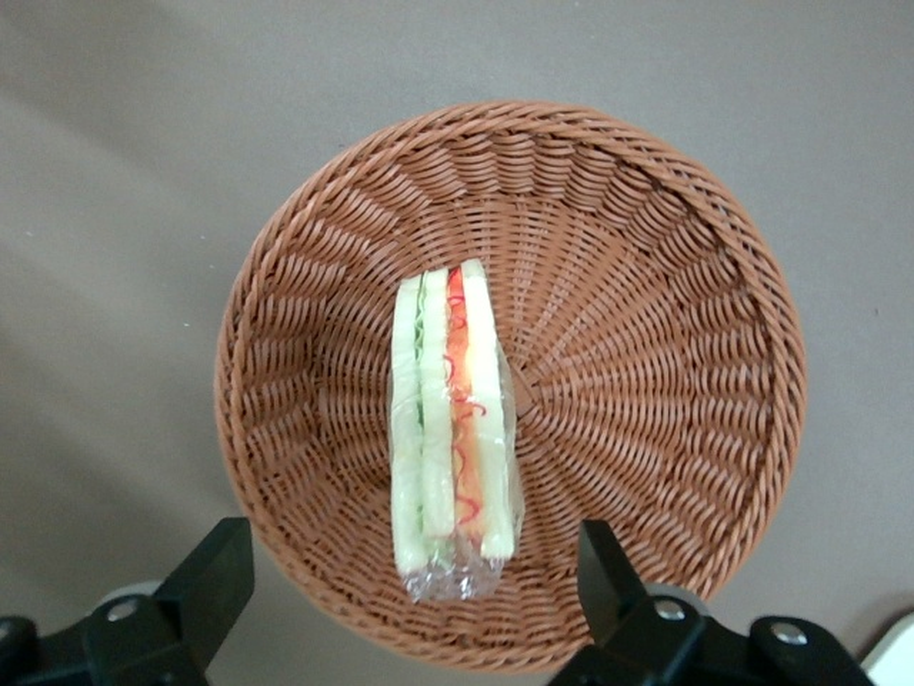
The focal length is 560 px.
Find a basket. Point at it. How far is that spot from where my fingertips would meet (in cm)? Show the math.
Where the fingertips would meet: pixel (419, 528), depth ≈ 16.3 cm
Basket: pixel (649, 332), depth ≈ 30.6 cm
Ahead = object depth - fingertip depth = 30.6 - 16.3 = 14.3 cm
Right of the fingertips ≈ 11.6 cm
Down from the fingertips ≈ -6.2 cm
Straight-line distance = √(ahead² + right² + down²) = √(14.3² + 11.6² + (-6.2)²) = 19.4 cm
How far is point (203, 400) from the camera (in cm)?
33.6
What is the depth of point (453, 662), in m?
0.30
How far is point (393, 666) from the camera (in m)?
0.36
